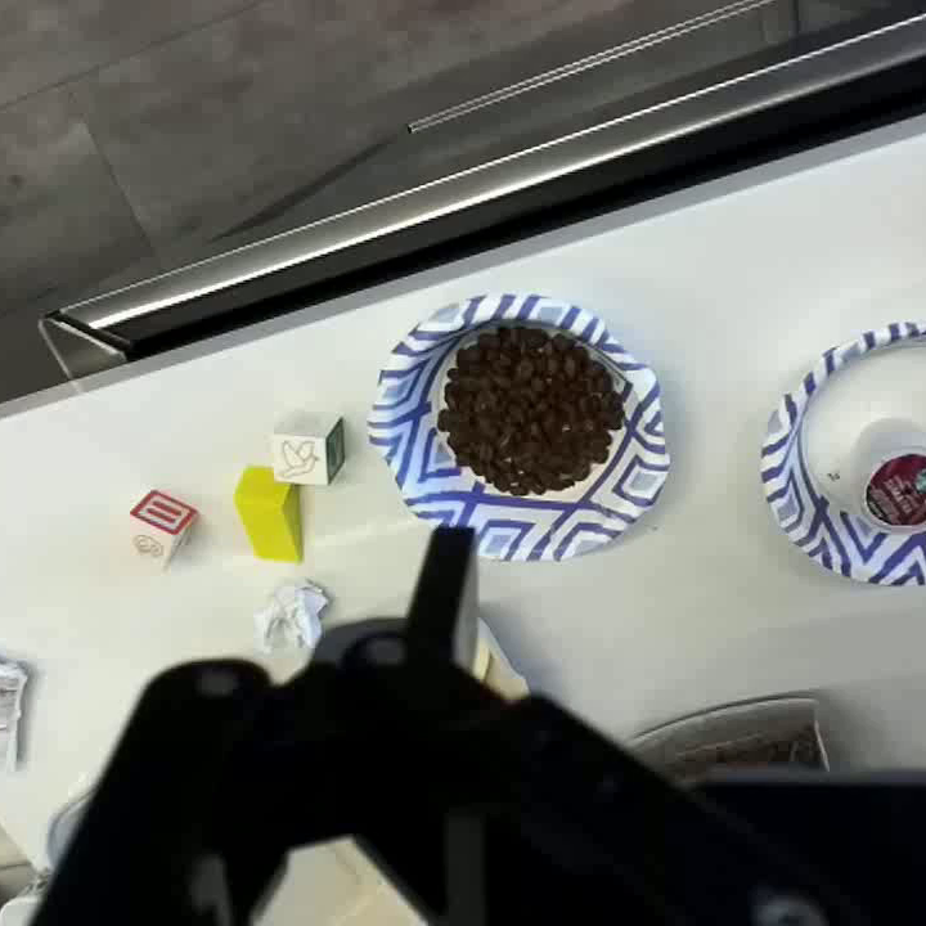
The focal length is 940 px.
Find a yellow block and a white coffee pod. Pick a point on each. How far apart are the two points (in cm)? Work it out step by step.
Yellow block: at (269, 517), depth ≈ 50.7 cm
White coffee pod: at (909, 489), depth ≈ 44.9 cm
Offset in the image plane ≈ 32.2 cm
Depth offset = 50.7 − 44.9 = 5.8 cm
Total distance = √(offset in the image plane² + depth offset²) = √(32.2² + 5.8²) = 32.7 cm
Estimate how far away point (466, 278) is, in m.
0.444
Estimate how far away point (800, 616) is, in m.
0.520
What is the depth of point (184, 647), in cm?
59.1
